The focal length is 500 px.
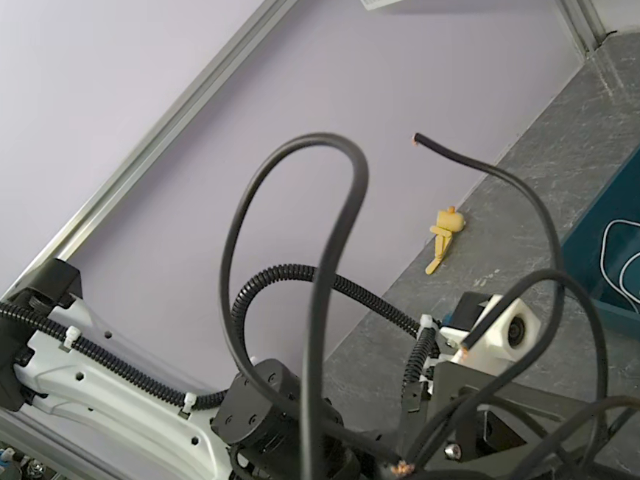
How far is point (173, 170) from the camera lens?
696mm

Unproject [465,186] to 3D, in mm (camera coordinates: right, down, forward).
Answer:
(245, -81, 848)

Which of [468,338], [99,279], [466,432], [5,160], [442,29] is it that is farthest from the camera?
[442,29]

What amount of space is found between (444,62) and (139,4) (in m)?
0.447

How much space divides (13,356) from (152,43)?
447mm

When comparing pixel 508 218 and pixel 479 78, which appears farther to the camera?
pixel 479 78

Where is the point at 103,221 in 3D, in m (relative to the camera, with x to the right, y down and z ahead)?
(-0.290, -0.022, 0.662)

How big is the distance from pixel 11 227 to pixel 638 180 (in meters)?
0.740

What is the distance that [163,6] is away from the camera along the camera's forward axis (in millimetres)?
657

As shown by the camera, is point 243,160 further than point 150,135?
Yes

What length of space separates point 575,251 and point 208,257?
18.96 inches

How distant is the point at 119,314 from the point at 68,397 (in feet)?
1.230

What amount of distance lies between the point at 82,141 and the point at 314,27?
1.140 feet

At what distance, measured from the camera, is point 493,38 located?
2.675ft

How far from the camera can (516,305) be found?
31.6 cm

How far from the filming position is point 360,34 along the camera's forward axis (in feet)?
2.441

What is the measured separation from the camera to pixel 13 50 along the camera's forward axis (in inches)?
24.16

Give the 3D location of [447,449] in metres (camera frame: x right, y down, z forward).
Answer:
(0.063, 0.098, 0.240)

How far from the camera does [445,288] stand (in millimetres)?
680

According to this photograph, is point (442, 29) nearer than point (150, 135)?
No

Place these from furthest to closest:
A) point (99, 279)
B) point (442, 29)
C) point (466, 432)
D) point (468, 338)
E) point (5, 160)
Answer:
1. point (442, 29)
2. point (99, 279)
3. point (5, 160)
4. point (468, 338)
5. point (466, 432)

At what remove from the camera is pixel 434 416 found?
24.5 centimetres

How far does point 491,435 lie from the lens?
0.851 feet
